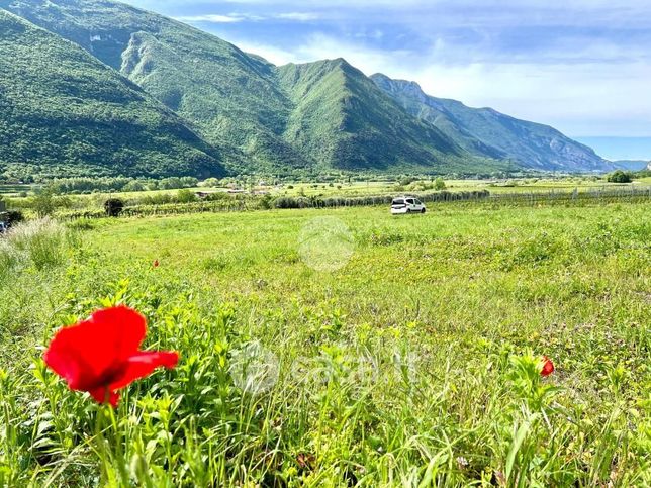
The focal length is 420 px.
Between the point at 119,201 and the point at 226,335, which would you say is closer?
the point at 226,335

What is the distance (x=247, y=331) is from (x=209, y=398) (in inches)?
56.7

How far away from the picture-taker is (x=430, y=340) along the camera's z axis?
16.9ft

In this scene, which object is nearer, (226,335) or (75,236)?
(226,335)

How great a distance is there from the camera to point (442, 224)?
19.2 metres

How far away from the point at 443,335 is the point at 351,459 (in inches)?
132

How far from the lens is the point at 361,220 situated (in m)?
26.2

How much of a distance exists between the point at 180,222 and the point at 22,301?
92.8 ft

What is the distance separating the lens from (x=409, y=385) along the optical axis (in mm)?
2469

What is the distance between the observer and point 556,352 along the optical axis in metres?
4.88

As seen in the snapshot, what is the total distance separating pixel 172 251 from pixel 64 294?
10.5 metres

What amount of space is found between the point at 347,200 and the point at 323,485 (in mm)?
60473

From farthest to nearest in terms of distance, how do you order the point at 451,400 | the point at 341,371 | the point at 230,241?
1. the point at 230,241
2. the point at 451,400
3. the point at 341,371

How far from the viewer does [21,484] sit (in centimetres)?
189

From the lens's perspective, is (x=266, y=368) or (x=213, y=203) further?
(x=213, y=203)

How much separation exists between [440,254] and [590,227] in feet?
18.5

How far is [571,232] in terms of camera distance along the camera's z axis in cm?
1264

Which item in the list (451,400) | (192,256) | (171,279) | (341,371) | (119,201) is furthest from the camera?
(119,201)

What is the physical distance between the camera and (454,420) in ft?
8.03

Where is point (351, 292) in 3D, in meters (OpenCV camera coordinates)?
(0.49, 0.92, 7.99)

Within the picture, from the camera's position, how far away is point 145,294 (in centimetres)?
400

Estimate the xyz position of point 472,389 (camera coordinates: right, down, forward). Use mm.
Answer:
(1034, 1024, 2977)

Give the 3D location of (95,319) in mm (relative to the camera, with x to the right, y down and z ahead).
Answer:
(-549, 181, 1010)
